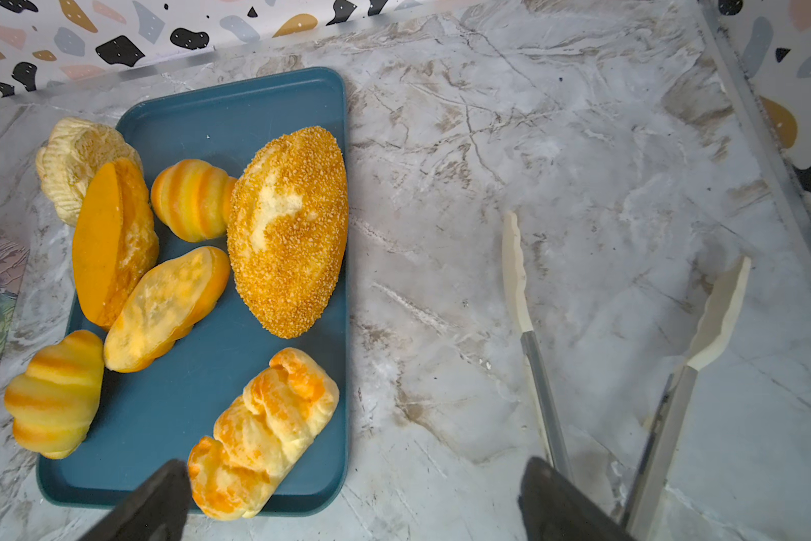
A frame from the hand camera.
(1) I'd like to know the width of the plaited bread near (279, 414).
Solution: Roughly 56 millimetres
(2) Tell me the distance from the viewpoint to the plaited bread near (279, 414).
Solution: Roughly 217 millimetres
